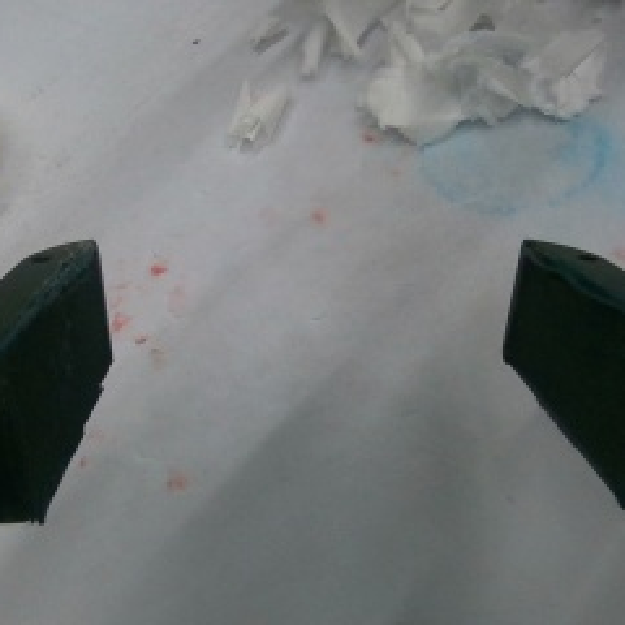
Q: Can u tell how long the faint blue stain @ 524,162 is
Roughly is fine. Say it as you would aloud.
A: Four centimetres
